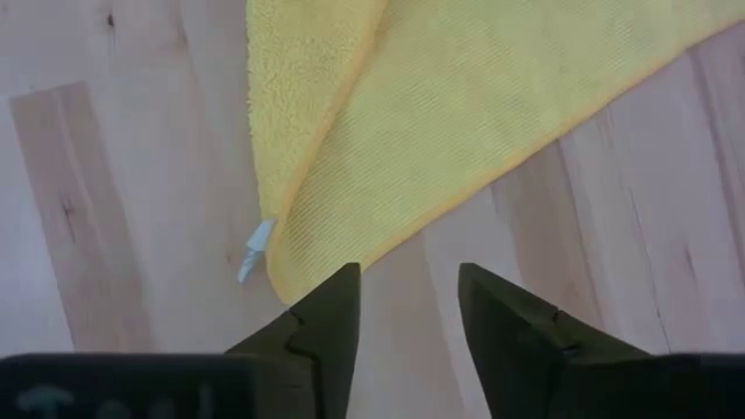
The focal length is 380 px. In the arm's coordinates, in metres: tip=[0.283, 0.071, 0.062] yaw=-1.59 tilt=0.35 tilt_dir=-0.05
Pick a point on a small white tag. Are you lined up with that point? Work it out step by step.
Small white tag: pixel (259, 250)
Where the gripper would land: (394, 246)
Error right in the image ≈ -0.066 m
Error up in the image ≈ -0.002 m
Image right, in the arm's axes = (cos(yaw), sin(yaw)) = (cos(-1.59), sin(-1.59)) = (-0.019, -1.000)
Image up, in the arm's axes = (-sin(yaw), cos(yaw)) = (1.000, -0.019)
Move = error right × image right + error up × image up = -0.066 × (-0.019, -1.000) + (-0.002) × (1.000, -0.019) = (-0.001, 0.066) m
New position = tip + move = (0.283, 0.071) + (-0.001, 0.066) = (0.282, 0.137) m
Length of the move = √((-0.001)² + 0.066²) = 0.066 m
Lined up (within 0.02 m)? 0.066 ≥ 0.02, so no
